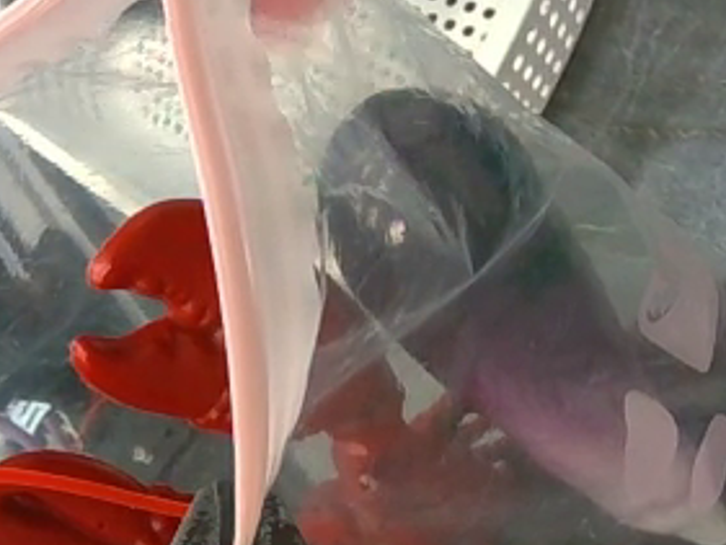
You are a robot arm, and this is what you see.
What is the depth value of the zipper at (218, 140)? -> About 5.1 in
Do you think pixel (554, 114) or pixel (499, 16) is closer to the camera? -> Pixel (499, 16)
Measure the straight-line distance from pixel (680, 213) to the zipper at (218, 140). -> About 12.8 in
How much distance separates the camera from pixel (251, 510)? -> About 4.8 in
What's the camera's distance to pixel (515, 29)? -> About 14.9 in
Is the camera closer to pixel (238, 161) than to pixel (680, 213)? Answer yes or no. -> Yes
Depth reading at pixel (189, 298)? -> About 7.2 in
